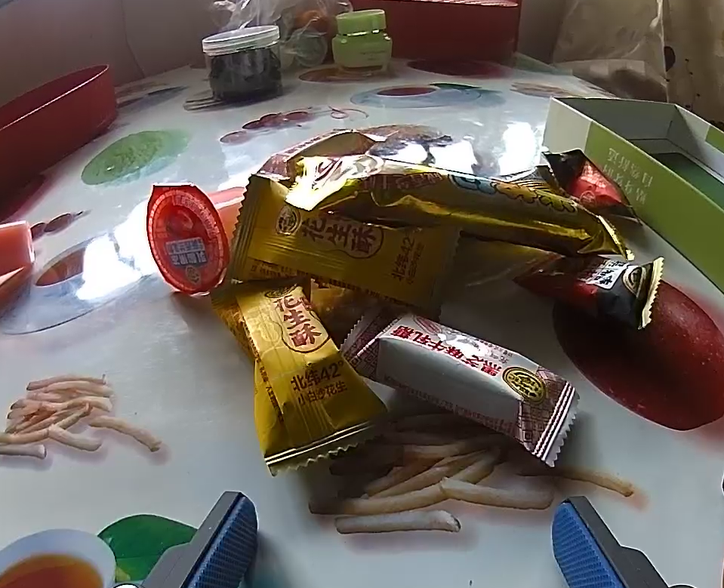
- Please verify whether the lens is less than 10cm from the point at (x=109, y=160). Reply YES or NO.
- NO
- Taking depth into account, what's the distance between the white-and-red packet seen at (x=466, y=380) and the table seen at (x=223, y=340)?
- roughly 8.9cm
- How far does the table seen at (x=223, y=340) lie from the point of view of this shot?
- roughly 16.4cm
